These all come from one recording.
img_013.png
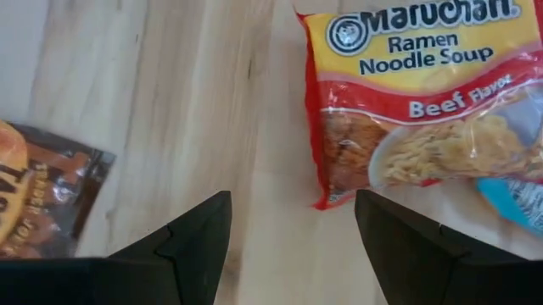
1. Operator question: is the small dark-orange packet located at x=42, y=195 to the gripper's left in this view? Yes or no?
Yes
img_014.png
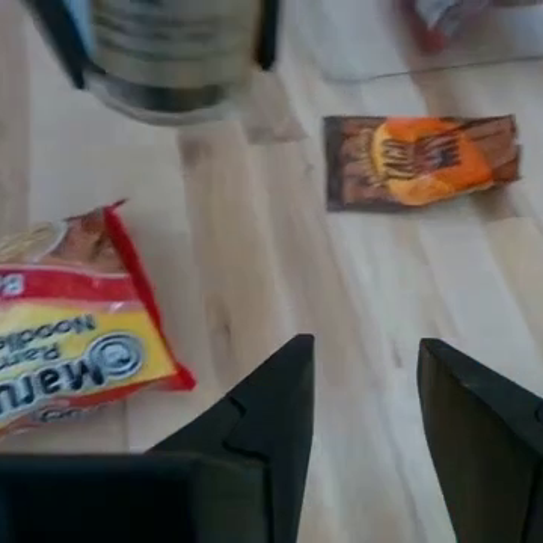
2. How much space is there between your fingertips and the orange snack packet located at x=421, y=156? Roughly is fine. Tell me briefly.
Estimated at 24 centimetres.
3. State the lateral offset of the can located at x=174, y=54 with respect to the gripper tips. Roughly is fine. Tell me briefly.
5 centimetres to the left or so.
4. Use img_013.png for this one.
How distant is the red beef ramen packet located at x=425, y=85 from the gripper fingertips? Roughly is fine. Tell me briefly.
I estimate 10 centimetres.
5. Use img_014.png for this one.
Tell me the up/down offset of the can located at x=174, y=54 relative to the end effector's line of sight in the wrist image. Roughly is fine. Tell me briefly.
Shift 7 centimetres up to line up.
